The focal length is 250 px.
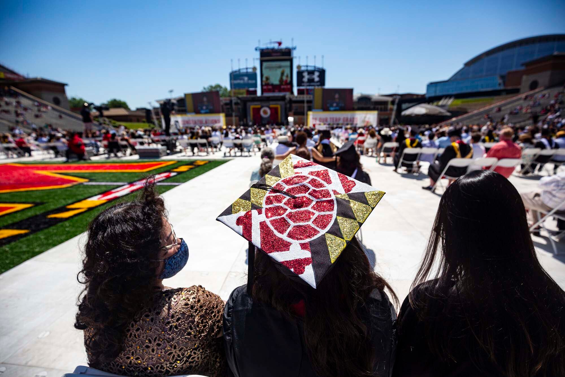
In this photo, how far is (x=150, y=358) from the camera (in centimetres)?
107

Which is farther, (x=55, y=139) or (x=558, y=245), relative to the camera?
(x=55, y=139)

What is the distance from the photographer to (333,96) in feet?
120

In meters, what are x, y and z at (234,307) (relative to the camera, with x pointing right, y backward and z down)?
(-0.20, -1.05, 0.49)

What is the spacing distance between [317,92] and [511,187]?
1488 inches

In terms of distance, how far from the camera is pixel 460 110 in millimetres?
50875

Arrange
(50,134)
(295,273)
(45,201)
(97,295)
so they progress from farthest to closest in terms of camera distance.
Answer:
(50,134), (45,201), (97,295), (295,273)

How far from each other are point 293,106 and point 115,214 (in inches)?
1973

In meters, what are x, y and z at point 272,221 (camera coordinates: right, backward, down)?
(-0.04, -1.02, 0.13)

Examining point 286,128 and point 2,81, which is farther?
point 2,81

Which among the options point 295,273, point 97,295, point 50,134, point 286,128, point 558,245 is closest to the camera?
point 295,273

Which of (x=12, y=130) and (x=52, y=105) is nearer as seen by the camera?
(x=12, y=130)

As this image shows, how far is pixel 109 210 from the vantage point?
3.92ft

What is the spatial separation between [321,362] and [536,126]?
860 inches

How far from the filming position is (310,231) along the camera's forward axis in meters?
0.98

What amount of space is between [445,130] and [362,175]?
15.0 m

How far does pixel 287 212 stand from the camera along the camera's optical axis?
1.04 m

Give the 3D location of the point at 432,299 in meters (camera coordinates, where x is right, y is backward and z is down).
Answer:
(0.64, -1.08, 0.47)

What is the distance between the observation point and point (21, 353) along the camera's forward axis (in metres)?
2.17

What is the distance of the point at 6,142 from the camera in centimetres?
1647

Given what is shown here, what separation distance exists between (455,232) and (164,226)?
1.36m

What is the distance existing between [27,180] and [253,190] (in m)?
11.7

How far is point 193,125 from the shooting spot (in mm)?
34062
